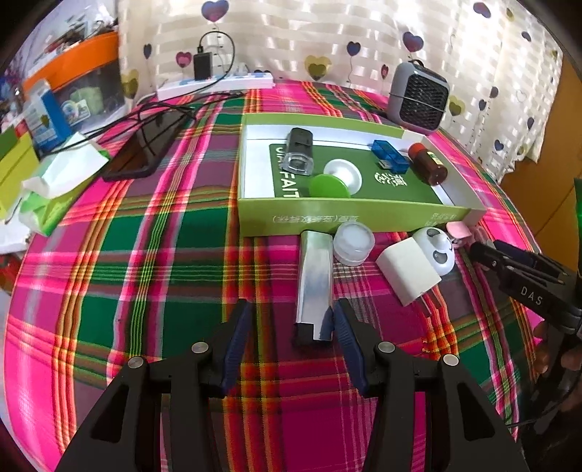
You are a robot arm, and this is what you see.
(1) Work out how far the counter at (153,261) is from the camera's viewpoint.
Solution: 13.5 centimeters
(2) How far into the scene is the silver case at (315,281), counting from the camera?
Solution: 13.0 centimeters
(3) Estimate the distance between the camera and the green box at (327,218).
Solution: 14.6 centimeters
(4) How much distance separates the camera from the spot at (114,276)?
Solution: 12.4 centimeters
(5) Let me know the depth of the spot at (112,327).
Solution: 10.4 centimeters
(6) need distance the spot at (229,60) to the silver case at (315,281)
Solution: 56.3 centimeters
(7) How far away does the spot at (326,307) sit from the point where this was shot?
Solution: 12.3 centimeters
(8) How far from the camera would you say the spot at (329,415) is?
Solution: 9.3 centimeters
